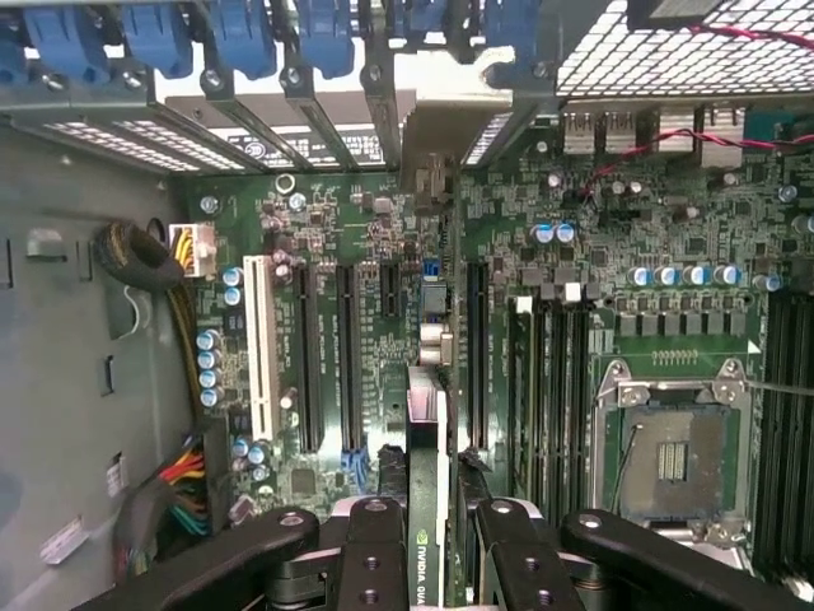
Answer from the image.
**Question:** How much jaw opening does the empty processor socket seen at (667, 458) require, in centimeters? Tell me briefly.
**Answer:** The empty processor socket seen at (667, 458): about 4.5 cm.

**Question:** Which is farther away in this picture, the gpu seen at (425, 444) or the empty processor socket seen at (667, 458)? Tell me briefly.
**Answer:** the empty processor socket

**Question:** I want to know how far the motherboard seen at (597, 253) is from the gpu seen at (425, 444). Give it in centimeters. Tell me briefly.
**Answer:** Close to 14.9 cm.

